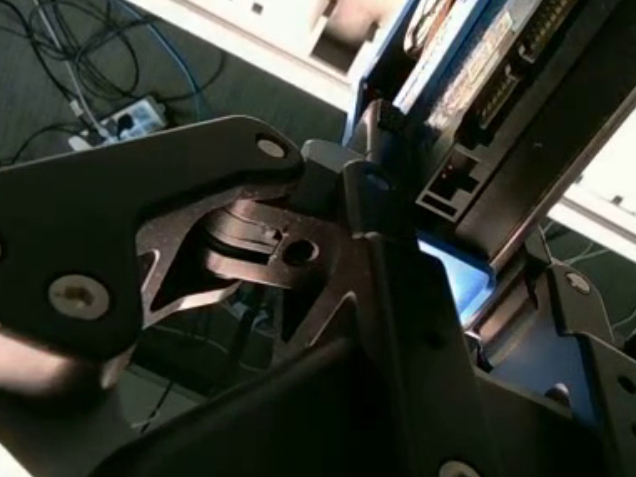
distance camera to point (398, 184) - 12 cm.
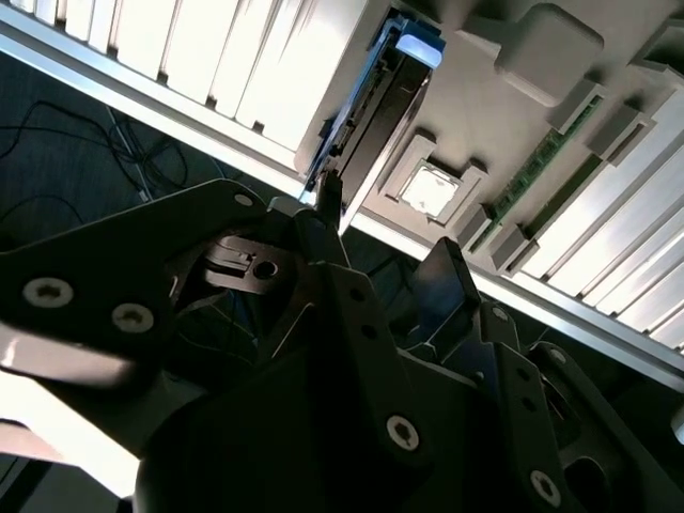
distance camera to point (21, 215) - 133 cm.
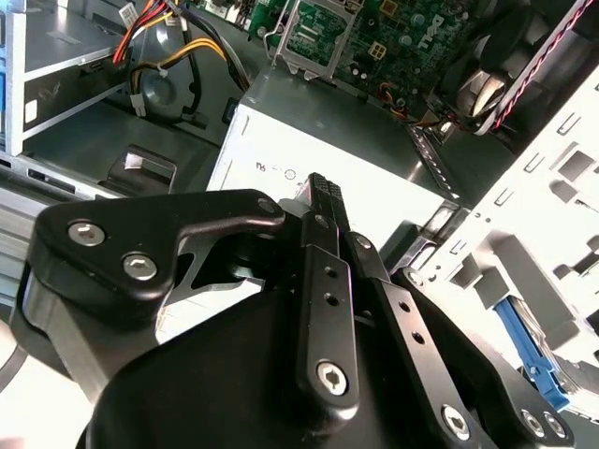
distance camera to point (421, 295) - 11 cm.
